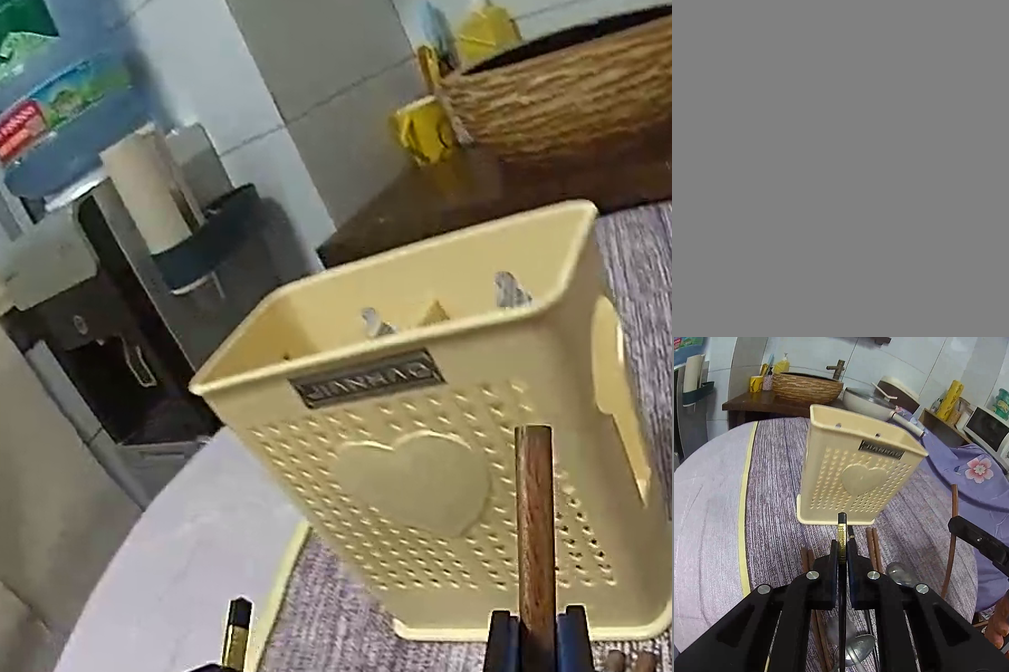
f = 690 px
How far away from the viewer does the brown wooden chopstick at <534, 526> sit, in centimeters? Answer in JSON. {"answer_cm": 11}
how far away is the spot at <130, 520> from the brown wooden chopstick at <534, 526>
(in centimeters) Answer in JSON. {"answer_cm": 127}
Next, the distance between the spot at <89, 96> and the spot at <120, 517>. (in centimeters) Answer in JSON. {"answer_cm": 74}
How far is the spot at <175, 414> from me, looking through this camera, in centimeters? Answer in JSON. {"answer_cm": 109}
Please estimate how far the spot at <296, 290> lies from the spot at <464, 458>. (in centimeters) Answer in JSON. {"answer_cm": 11}
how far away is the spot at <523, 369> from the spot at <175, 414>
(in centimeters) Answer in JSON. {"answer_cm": 97}
